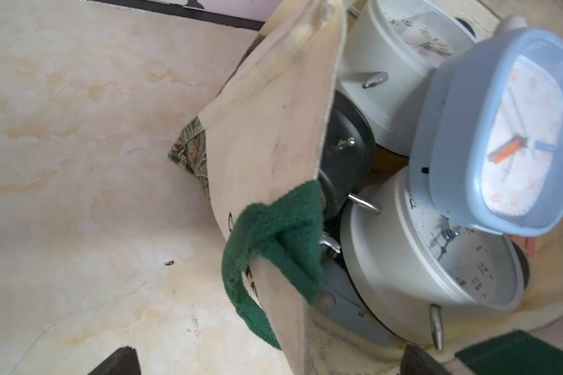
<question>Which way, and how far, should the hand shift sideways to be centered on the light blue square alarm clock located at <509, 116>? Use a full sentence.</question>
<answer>Centering the tool tip on the light blue square alarm clock located at <509, 116> calls for a sideways translation of 12.5 cm to the right.</answer>
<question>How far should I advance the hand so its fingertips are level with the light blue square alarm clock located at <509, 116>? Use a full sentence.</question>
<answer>Along where the gripper points, the separation between its tips and the light blue square alarm clock located at <509, 116> is 8.2 cm.</answer>
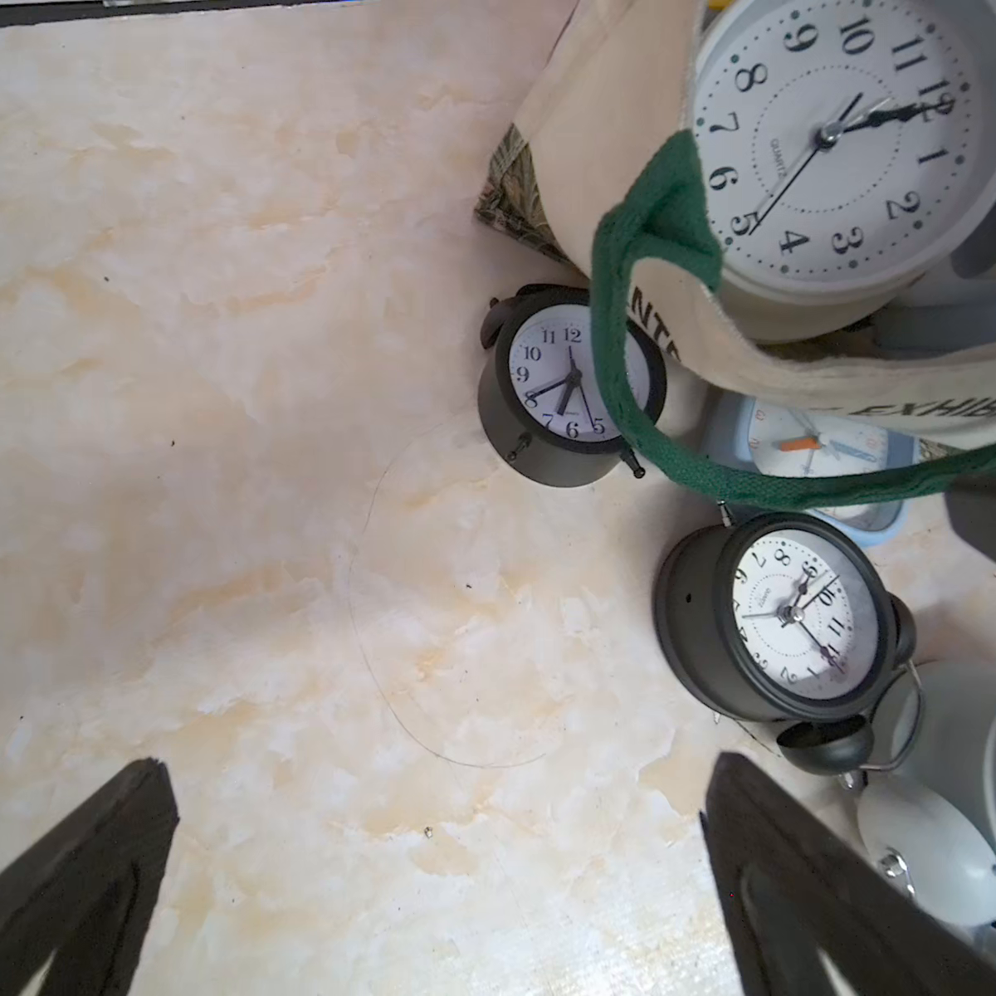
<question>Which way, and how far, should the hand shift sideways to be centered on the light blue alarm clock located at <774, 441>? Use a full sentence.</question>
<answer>Centering the tool tip on the light blue alarm clock located at <774, 441> calls for a sideways translation of 17.3 cm to the right.</answer>
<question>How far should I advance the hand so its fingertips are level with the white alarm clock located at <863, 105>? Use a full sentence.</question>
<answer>Along where the gripper points, the separation between its tips and the white alarm clock located at <863, 105> is 15.7 cm.</answer>
